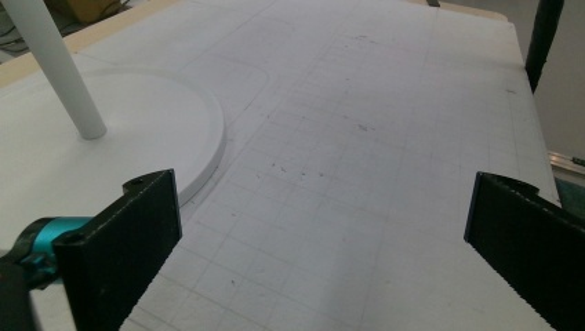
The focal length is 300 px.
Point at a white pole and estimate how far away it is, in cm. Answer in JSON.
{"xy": [29, 14], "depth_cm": 17.2}
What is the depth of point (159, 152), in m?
0.233
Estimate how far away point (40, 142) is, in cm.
23.3
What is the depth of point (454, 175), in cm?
24.8
